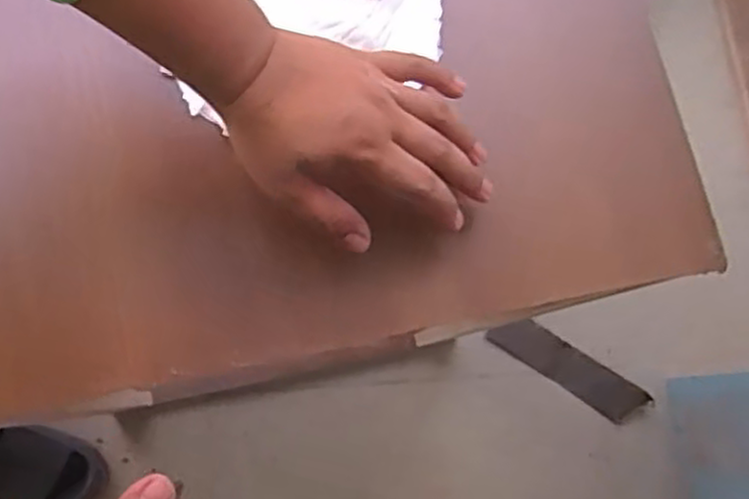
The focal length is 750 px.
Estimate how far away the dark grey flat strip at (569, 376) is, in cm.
112.8
